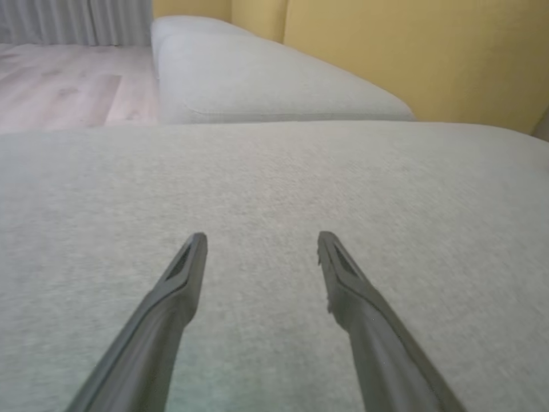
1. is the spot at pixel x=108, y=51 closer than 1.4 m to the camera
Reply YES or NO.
NO
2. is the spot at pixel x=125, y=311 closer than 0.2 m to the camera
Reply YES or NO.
YES
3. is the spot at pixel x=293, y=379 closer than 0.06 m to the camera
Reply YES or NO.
NO
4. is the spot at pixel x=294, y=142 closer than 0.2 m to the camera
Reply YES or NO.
NO
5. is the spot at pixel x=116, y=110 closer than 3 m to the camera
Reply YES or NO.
YES
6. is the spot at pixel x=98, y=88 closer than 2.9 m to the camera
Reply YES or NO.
YES
